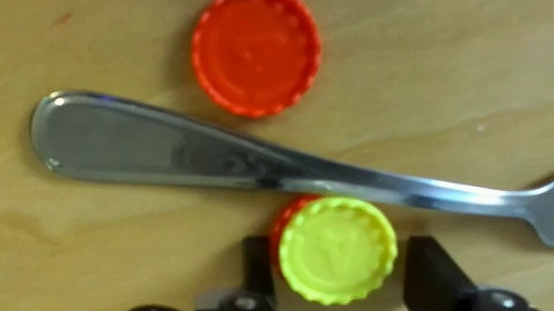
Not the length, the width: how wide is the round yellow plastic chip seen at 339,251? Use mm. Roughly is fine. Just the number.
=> 35
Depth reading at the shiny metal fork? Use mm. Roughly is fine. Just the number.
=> 154
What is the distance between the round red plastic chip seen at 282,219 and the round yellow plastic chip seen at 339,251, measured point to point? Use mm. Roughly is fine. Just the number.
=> 18
